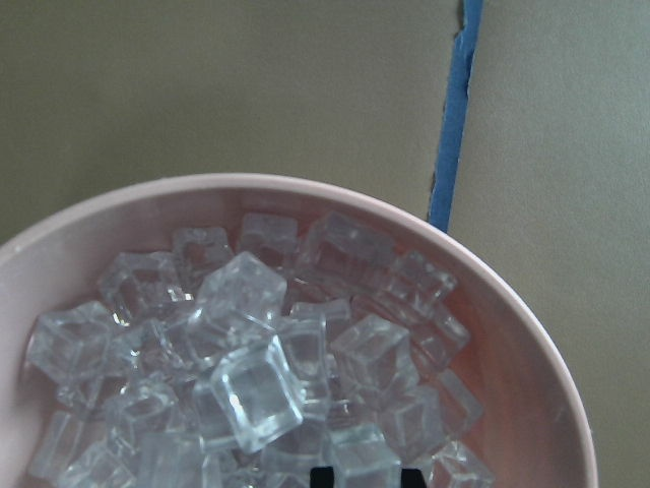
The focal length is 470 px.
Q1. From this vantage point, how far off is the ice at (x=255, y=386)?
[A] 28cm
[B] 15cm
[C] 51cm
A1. [B] 15cm

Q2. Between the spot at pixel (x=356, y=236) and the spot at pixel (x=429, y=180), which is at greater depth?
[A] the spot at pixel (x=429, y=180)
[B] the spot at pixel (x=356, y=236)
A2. [A] the spot at pixel (x=429, y=180)

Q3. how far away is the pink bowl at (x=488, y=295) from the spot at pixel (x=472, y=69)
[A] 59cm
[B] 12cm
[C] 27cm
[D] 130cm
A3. [B] 12cm

